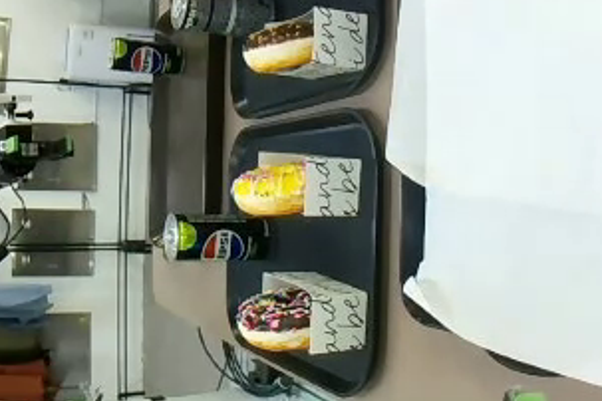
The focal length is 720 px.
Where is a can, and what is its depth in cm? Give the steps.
Location: (130, 52)
Endpoints: (112, 53), (184, 61)
Apparent size = sqrt((184 - 112)^2 + (61 - 53)^2) = 72 px
Actual size: about 11.6 cm
Distance = focal length * actual size / apparent size = 720 * 11.6 / 72 = 116.0 cm
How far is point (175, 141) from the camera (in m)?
1.150
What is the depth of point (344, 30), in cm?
62.5
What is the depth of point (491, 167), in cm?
45.3
